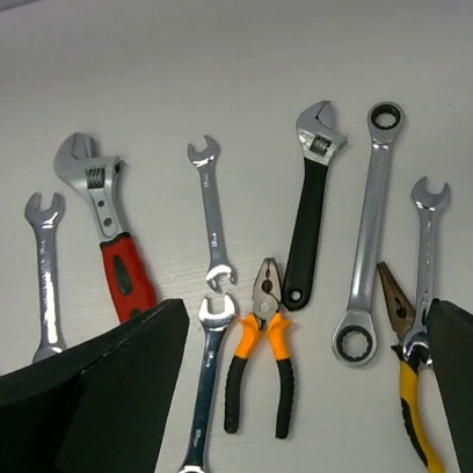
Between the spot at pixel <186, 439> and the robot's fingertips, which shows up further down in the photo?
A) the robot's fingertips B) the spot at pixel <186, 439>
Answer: B
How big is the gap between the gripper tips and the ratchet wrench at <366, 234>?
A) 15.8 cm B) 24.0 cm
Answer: B
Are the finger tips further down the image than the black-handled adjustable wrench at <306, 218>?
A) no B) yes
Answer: B
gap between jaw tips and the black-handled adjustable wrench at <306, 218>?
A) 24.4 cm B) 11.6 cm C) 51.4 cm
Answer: A
